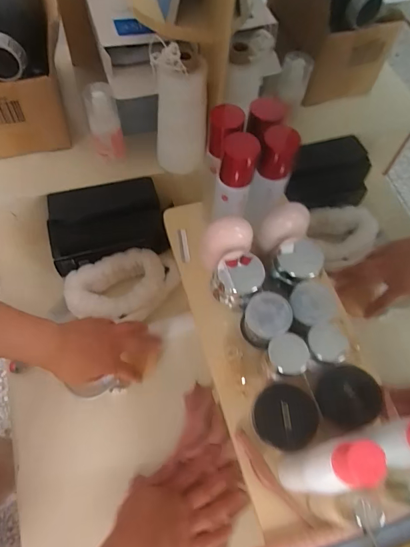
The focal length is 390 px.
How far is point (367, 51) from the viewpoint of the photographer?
0.652 meters

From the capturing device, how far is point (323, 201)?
716 mm

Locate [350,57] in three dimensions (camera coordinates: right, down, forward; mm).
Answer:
(236, -352, 655)

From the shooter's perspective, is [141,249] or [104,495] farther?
[141,249]

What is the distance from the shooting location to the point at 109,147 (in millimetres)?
599

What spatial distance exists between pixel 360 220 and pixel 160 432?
479mm

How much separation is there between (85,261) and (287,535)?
45.3 cm

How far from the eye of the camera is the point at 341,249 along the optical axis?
66.2 centimetres

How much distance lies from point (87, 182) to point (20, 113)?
5.05 inches

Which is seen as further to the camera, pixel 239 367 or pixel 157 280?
pixel 157 280

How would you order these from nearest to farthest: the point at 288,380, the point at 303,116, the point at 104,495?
the point at 288,380 < the point at 104,495 < the point at 303,116

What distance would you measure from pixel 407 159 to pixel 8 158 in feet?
5.231

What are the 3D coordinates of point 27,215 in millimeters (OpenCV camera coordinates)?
(-281, -91, 611)

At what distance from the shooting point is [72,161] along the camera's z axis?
0.637 m

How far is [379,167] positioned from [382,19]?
0.253 metres

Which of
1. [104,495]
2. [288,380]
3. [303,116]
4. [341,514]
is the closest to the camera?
[341,514]

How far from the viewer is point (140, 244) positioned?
24.93 inches

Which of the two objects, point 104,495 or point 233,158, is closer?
point 233,158

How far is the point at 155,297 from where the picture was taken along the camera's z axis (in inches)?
24.08

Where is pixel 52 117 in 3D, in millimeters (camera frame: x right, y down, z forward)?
(-226, -230, 577)

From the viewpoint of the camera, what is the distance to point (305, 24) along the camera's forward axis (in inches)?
29.71

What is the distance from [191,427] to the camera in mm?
549

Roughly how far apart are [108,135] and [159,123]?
3.37 inches
